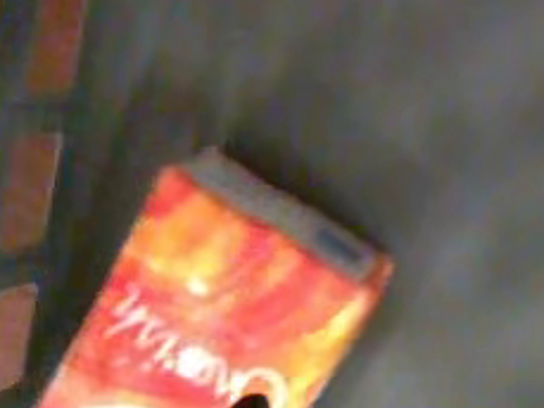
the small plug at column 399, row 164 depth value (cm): not in this picture
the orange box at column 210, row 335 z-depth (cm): 17.3
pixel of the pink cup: no pink cup in this image
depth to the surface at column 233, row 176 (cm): 18.1
